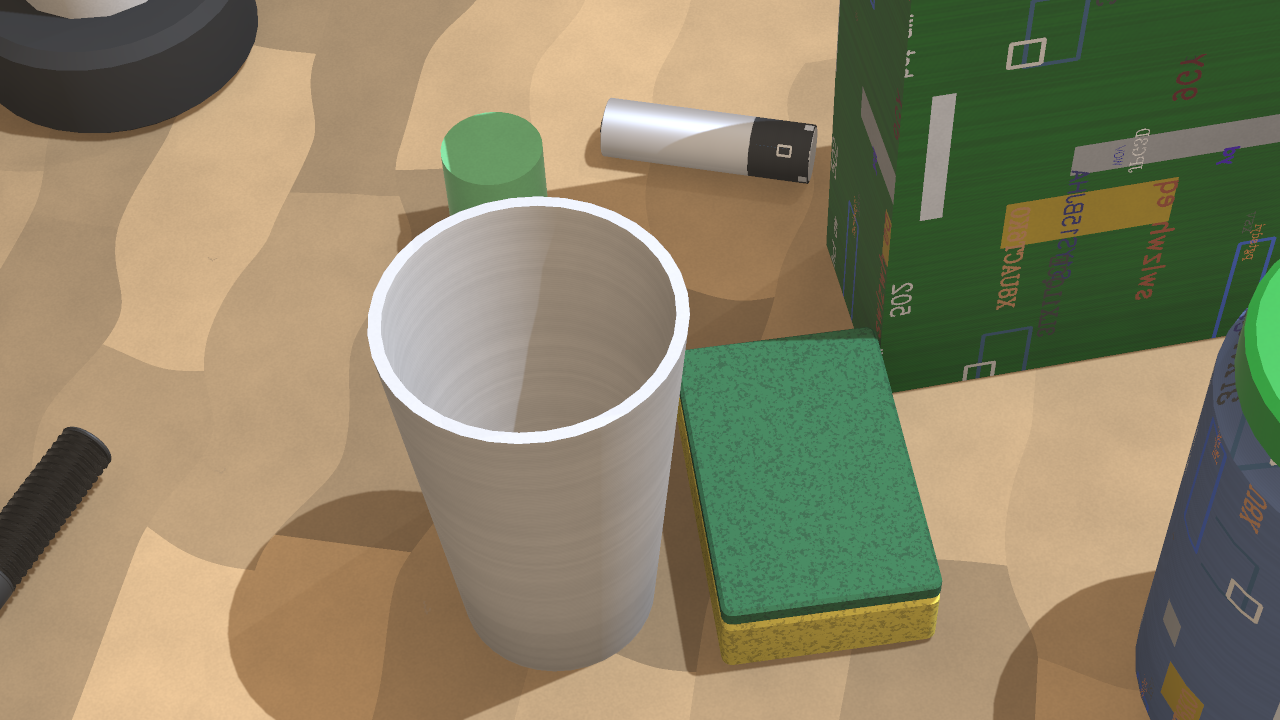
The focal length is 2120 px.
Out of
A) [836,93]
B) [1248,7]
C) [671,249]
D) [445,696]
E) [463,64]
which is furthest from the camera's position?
[463,64]

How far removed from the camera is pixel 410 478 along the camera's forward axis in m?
0.588

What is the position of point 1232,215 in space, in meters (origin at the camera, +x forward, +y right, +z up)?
(0.568, 0.159, 0.039)

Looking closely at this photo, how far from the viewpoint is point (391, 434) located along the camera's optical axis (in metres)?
0.598

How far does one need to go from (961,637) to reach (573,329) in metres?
0.131

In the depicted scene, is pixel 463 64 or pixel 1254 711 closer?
pixel 1254 711

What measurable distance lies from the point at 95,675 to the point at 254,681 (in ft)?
0.138

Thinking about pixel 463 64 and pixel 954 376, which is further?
pixel 463 64

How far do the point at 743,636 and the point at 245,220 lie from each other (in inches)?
8.64

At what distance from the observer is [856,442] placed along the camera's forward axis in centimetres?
55.8

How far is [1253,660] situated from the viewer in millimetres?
469

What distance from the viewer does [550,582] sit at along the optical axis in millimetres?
507

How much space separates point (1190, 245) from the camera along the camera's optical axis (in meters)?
0.574

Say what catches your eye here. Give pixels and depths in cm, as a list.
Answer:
- bolt [47,502]: 56.5 cm
- battery [708,140]: 64.5 cm

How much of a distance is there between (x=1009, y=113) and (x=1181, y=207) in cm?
6.9

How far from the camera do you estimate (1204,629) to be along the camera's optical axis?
1.575 ft

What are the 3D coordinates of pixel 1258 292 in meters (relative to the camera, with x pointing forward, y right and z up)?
(0.445, 0.130, 0.014)

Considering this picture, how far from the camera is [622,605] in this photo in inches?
20.90
